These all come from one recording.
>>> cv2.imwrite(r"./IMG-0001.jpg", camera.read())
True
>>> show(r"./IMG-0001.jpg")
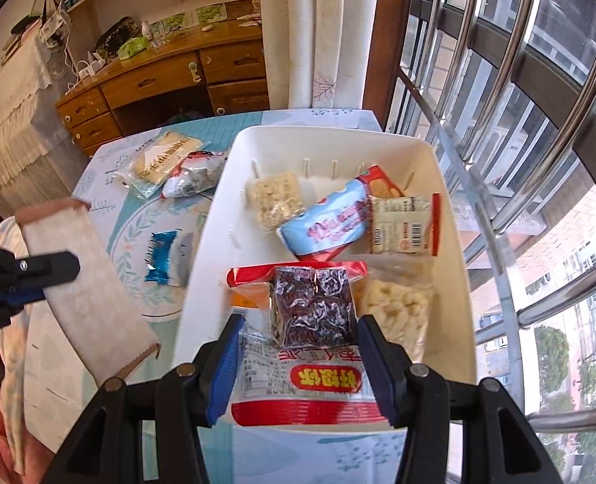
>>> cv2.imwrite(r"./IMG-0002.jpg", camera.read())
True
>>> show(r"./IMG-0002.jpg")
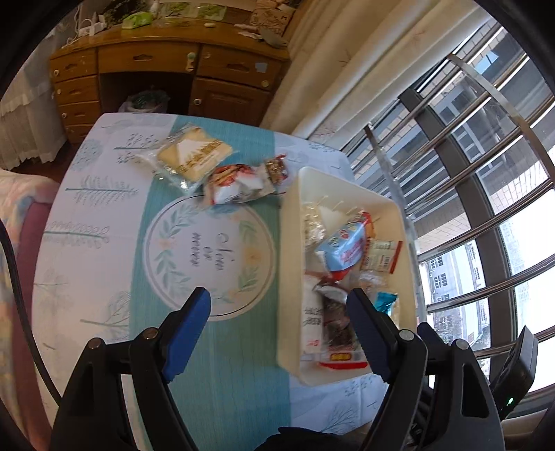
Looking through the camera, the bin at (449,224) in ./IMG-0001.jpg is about 9.0 inches away.
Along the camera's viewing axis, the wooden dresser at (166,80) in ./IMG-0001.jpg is 29.4 inches out.
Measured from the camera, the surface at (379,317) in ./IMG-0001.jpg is 7.7 inches away.
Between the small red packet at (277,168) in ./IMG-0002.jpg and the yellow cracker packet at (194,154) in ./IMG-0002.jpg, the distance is 5.9 inches.
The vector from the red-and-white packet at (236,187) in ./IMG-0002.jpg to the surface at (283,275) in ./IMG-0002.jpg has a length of 5.9 inches.
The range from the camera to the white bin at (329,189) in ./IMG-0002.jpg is 14.6 inches.
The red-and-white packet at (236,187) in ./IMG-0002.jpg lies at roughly 12.5 inches from the camera.
